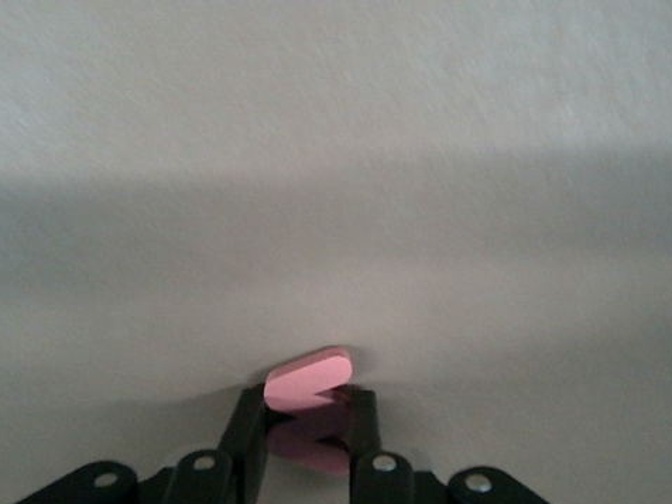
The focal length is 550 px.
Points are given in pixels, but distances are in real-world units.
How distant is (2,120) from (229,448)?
103 mm

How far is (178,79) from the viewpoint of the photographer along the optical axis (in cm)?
14.3

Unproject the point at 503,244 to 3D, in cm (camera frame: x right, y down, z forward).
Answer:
(4.8, -0.2, 15.6)

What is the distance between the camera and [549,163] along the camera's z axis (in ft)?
0.499

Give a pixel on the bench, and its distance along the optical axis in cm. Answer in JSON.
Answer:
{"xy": [309, 100], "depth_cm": 14.6}

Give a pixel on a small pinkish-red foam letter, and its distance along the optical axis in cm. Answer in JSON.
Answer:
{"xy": [309, 377], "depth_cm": 15.1}

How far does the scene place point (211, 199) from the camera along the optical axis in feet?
0.491

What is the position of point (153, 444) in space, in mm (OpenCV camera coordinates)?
(-54, 56, 162)

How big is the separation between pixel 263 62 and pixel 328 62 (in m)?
0.017

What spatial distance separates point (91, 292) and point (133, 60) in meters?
0.065

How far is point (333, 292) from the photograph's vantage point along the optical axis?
0.513 ft

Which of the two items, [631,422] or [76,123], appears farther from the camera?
[631,422]

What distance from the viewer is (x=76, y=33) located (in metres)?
0.140

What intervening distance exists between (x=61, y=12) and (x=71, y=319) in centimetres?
8.2

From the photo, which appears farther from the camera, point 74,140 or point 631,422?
point 631,422

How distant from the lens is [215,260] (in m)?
0.153

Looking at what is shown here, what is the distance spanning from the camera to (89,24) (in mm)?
140

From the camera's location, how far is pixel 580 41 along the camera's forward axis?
0.146 m
